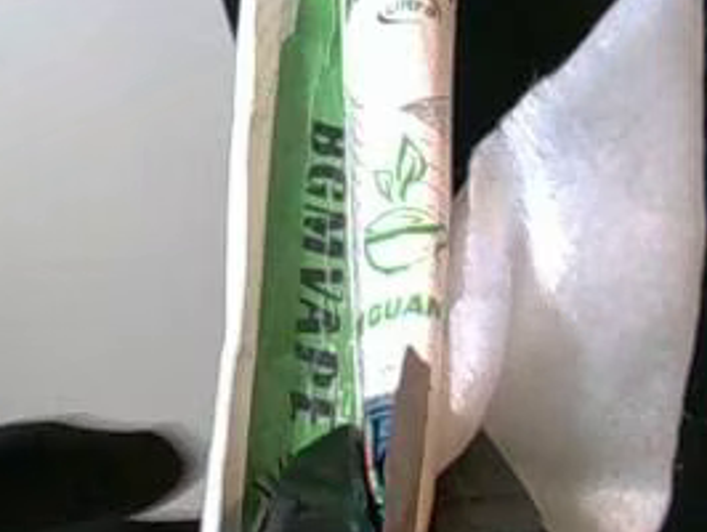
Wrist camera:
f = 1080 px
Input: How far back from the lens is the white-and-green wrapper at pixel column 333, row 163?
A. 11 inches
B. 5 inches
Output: B
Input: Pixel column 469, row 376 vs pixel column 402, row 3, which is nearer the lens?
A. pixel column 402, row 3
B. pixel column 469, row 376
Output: B
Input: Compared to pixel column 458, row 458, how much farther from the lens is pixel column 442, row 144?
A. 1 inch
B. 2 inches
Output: A
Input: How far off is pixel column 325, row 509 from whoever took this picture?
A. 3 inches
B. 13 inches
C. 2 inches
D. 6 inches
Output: A
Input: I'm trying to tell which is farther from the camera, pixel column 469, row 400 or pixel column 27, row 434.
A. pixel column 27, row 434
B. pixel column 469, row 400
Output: A
